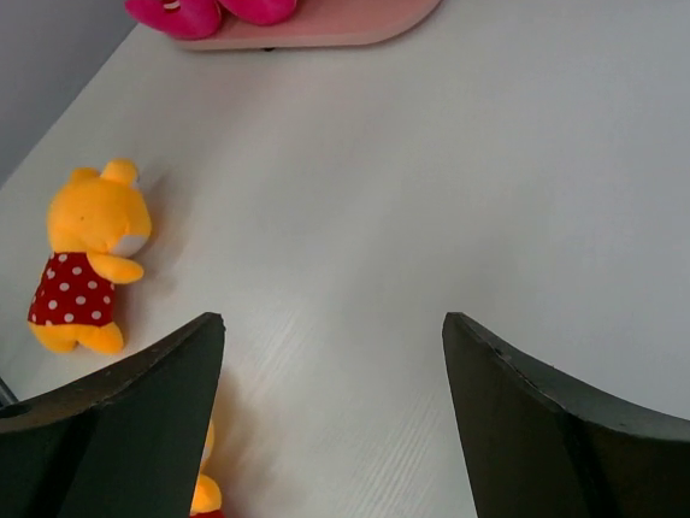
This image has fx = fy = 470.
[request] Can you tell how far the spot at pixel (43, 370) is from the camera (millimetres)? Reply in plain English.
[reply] Looking through the camera, the spot at pixel (43, 370) is about 507 millimetres away.
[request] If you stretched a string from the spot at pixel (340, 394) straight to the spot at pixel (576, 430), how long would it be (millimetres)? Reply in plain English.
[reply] Straight-line distance, the spot at pixel (340, 394) to the spot at pixel (576, 430): 348 millimetres.
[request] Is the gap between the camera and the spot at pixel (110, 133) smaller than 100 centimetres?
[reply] yes
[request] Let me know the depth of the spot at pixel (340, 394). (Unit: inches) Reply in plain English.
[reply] The spot at pixel (340, 394) lies at roughly 15.8 inches from the camera.
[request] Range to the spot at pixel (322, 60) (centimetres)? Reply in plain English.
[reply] The spot at pixel (322, 60) appears at a camera distance of 54.7 centimetres.
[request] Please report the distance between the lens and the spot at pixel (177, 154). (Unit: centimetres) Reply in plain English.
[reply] Along the camera's viewing axis, the spot at pixel (177, 154) is 56.4 centimetres out.
